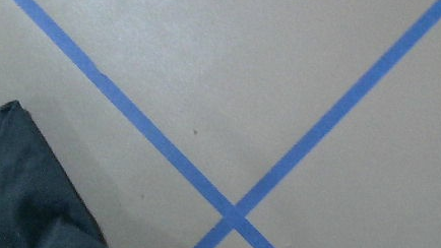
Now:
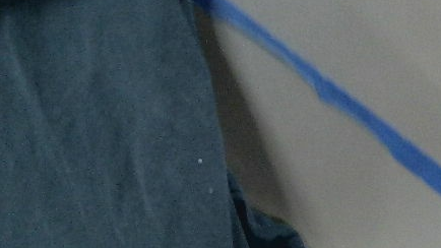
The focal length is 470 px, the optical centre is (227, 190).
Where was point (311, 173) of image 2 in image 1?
out of view
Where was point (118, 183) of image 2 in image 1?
out of view
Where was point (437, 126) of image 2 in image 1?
out of view
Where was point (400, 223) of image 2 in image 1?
out of view
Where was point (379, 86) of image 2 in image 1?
out of view
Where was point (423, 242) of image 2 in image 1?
out of view
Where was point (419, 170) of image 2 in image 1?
out of view
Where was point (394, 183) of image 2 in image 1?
out of view
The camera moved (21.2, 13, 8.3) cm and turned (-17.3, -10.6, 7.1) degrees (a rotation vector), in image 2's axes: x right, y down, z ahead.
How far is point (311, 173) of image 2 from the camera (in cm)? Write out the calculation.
Same point in image 1: out of view, so can't triangulate
Estimated depth ≈ 21.2 cm
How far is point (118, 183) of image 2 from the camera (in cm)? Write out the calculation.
Same point in image 1: out of view, so can't triangulate
Estimated depth ≈ 19.6 cm
